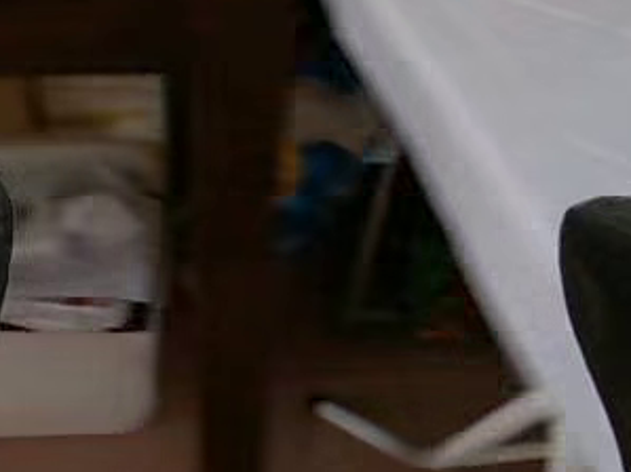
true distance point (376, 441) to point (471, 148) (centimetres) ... 78.9
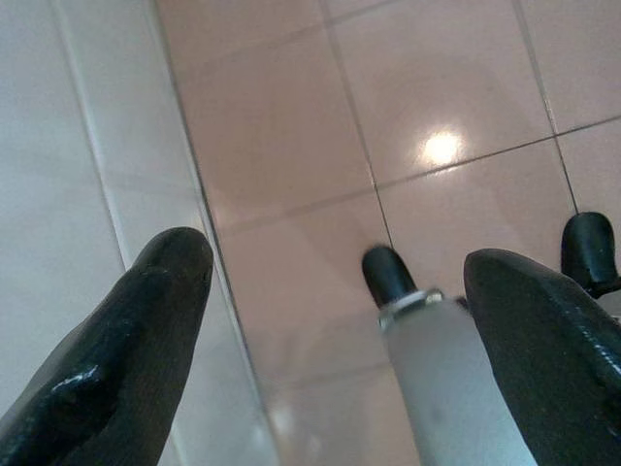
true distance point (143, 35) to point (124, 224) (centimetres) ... 41.4
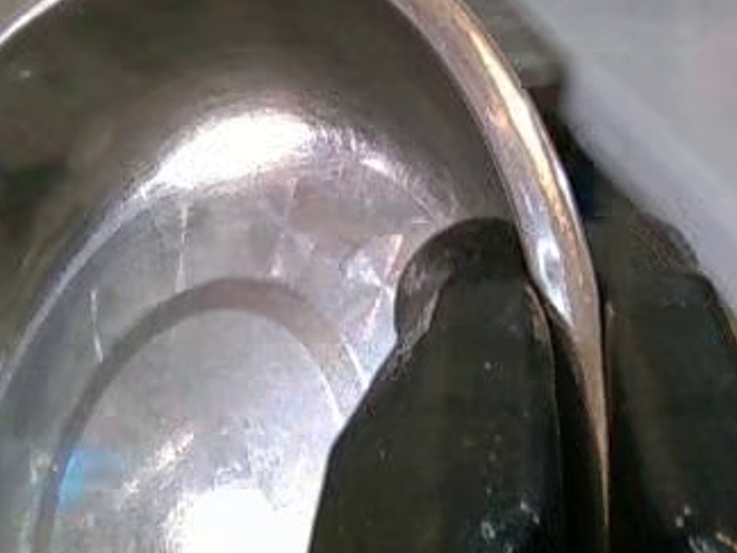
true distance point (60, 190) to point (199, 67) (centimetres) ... 4.1
